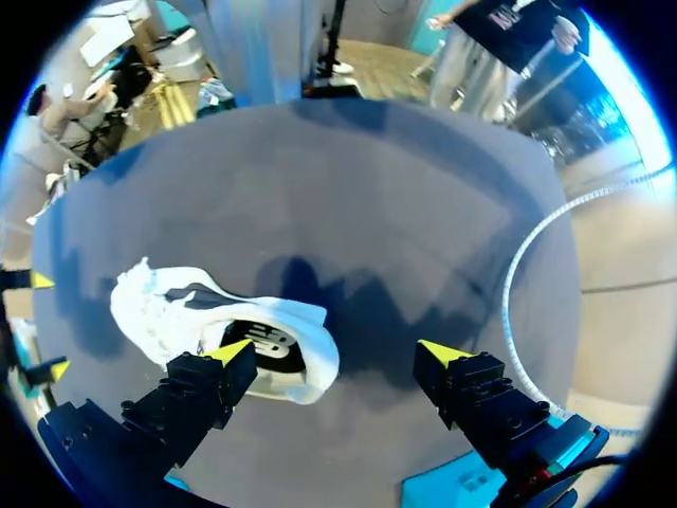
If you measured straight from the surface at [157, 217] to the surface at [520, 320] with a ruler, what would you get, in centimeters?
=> About 60.5 centimeters
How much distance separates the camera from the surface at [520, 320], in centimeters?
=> About 28.3 centimeters
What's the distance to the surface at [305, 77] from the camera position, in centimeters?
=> About 55.0 centimeters
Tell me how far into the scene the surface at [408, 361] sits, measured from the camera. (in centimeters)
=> About 25.4 centimeters
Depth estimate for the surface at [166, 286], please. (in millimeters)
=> About 224 millimeters
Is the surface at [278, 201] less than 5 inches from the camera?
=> No
